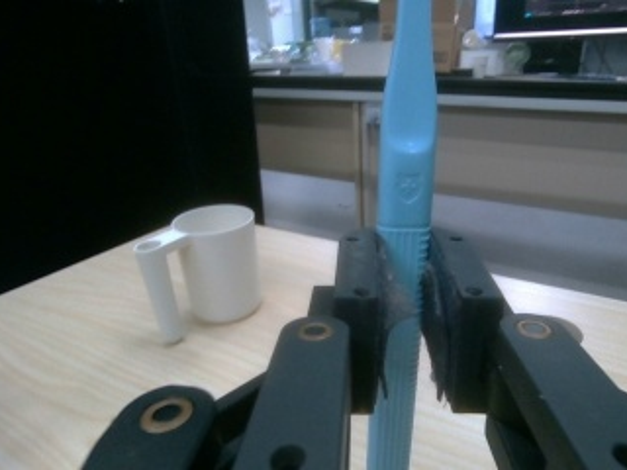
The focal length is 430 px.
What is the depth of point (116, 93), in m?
1.200
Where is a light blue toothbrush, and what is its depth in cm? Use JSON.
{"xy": [408, 165], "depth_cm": 7.9}
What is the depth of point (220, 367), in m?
0.355
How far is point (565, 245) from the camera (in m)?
2.046
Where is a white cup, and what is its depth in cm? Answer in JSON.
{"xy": [214, 261], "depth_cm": 37.8}
